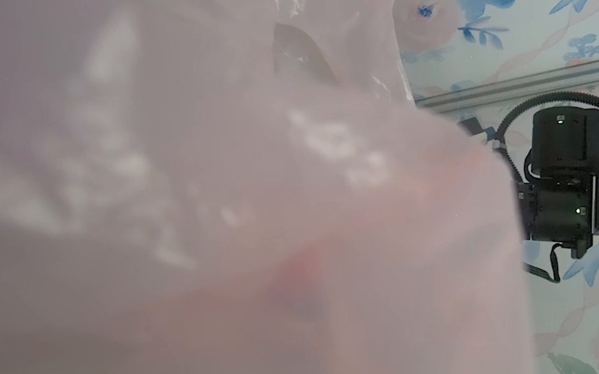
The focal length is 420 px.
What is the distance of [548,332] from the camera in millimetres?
660

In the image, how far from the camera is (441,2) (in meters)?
0.63

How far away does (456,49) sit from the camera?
721 mm

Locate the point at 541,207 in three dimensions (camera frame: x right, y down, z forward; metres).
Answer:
(0.230, 0.018, 0.361)

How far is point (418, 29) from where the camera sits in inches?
27.15

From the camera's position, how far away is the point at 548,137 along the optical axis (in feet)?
1.21

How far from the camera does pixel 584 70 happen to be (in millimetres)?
710

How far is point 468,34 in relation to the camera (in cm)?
68.2

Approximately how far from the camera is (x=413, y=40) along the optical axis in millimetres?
712

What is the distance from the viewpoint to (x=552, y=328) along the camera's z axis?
0.66 m
